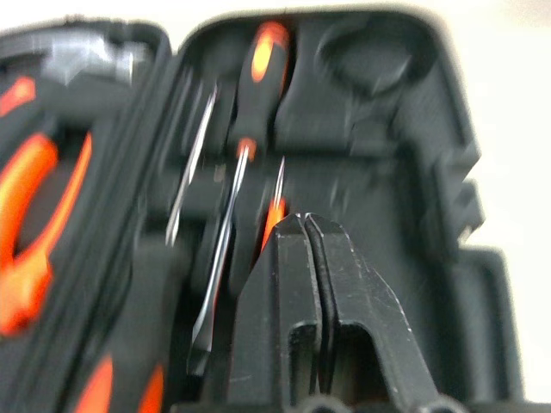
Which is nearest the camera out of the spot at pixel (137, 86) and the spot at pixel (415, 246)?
Going with the spot at pixel (415, 246).
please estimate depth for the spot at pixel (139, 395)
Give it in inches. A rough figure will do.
Its depth is about 4 inches.
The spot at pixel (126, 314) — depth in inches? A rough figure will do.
Looks like 4 inches.
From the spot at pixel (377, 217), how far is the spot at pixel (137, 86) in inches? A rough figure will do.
I'd say 5 inches.
